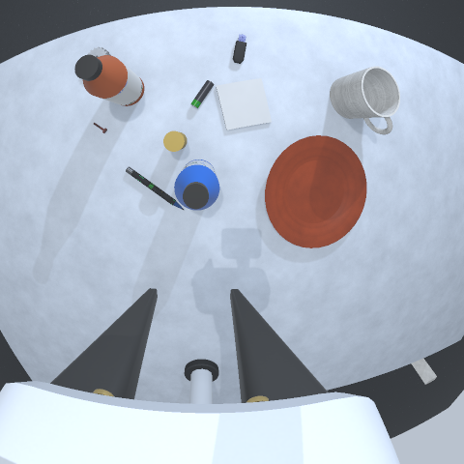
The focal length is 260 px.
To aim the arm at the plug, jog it 2.5 inches to the right and 8.5 inches up.
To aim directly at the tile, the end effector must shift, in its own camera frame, up.
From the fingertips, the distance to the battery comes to 14.1 inches.
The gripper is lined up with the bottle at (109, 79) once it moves 4.3 inches to the left and 5.5 inches up.
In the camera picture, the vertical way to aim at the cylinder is up.
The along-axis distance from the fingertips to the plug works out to 13.3 inches.
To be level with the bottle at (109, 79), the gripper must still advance 8.3 inches.
